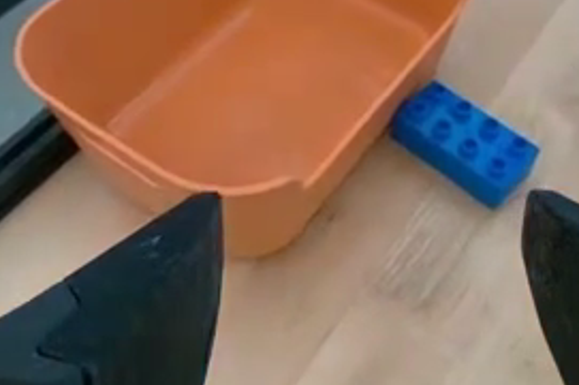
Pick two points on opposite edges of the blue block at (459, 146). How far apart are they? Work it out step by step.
Actual size ≈ 3.7 cm
Edge pixels: (441, 172), (485, 112)
Apparent size = √((485 - 441)² + (172 - 112)²) = 74 px
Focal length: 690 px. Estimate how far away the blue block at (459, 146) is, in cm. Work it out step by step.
Depth = focal length × actual size / apparent size = 690 × 3.7 / 74 = 34.5 cm
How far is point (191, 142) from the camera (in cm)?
35.4
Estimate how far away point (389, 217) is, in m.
0.325
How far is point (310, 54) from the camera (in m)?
0.392
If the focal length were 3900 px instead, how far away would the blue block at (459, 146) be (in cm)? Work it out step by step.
Depth = focal length × actual size / apparent size = 3900 × 3.7 / 74 = 195.0 cm
